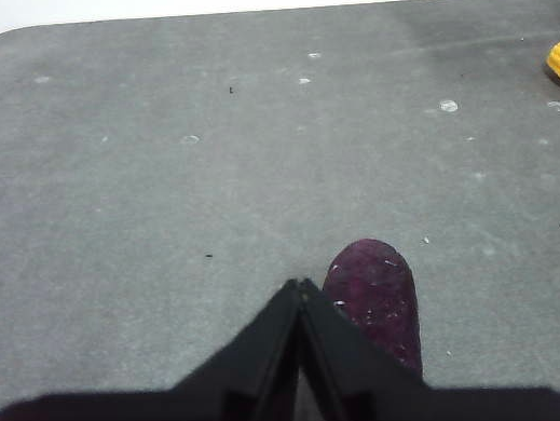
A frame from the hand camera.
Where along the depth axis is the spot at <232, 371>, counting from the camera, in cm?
8.5 cm
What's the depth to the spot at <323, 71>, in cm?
50.7 cm
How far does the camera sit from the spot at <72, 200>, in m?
0.355 m
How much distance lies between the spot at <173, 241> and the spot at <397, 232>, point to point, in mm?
140 mm
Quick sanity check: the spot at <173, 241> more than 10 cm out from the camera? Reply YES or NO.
YES
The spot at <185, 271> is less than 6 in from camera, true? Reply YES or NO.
NO
